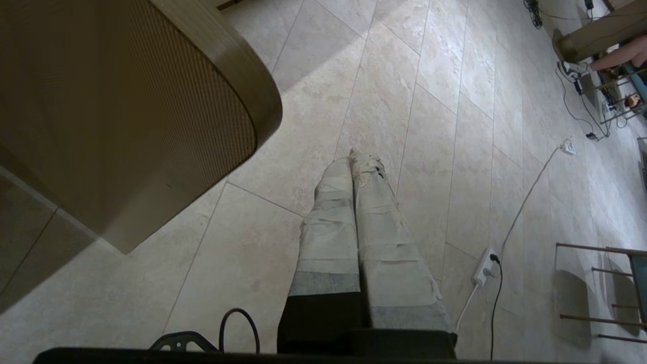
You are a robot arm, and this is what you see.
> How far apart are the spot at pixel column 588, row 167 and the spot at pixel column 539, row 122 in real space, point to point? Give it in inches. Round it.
~25 in
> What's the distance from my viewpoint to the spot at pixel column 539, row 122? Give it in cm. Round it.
~203 cm
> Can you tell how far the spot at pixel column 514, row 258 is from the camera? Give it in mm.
~1562 mm
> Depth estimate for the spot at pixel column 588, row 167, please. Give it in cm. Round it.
~228 cm
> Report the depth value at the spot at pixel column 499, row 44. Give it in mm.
~2037 mm
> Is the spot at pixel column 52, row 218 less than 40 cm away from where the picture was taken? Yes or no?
no
